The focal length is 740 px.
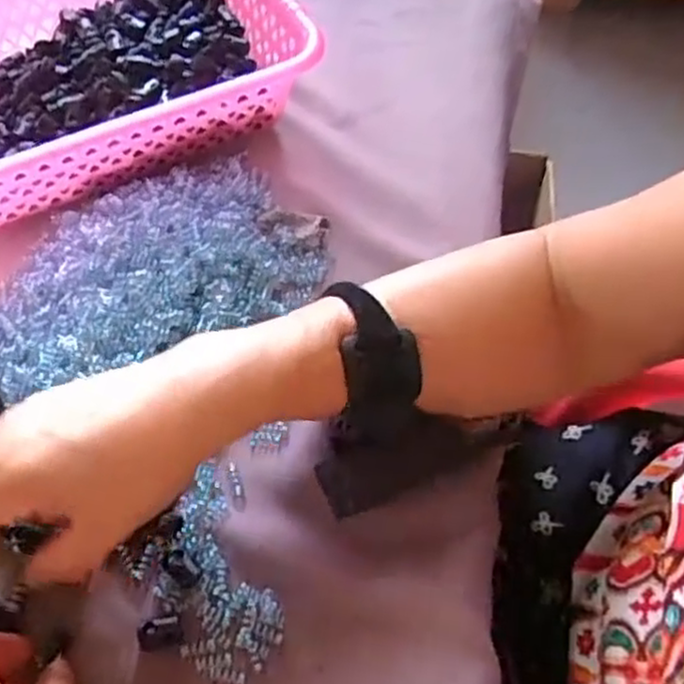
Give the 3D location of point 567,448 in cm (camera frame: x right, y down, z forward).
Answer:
(14.4, 6.7, 49.7)

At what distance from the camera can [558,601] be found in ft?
1.477

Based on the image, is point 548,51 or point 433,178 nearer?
point 433,178

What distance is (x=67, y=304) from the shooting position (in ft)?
1.356

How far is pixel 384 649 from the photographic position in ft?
1.157

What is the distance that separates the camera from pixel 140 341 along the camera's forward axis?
0.405 m

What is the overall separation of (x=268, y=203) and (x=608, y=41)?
1.178m

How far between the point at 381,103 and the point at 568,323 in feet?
0.872

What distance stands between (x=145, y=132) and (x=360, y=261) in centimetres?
15.9

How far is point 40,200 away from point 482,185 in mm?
304

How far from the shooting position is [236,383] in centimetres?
32.0

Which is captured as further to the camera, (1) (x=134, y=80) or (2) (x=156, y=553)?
(1) (x=134, y=80)

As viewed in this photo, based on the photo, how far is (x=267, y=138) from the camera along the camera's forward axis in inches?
20.28

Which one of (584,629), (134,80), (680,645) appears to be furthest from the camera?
(134,80)

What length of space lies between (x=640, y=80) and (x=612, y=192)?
0.754 ft

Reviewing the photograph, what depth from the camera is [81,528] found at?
31.2 cm

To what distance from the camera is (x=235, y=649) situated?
34.8 centimetres

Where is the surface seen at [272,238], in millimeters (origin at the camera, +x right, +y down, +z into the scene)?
(-45, -67, 470)

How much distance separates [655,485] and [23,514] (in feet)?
1.080

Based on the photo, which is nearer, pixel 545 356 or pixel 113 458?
pixel 113 458

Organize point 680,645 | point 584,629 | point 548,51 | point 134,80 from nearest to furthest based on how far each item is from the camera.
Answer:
point 680,645 < point 584,629 < point 134,80 < point 548,51

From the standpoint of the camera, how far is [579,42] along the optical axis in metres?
1.420

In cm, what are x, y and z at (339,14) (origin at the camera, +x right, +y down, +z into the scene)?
(-0.2, -27.2, 59.5)
